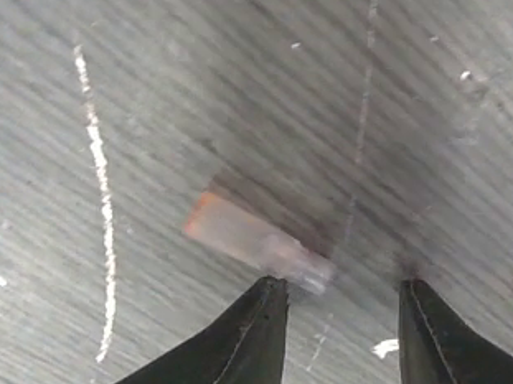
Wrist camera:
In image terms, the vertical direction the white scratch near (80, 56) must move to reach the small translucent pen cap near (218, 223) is down.
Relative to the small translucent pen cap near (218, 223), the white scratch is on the left in the image.
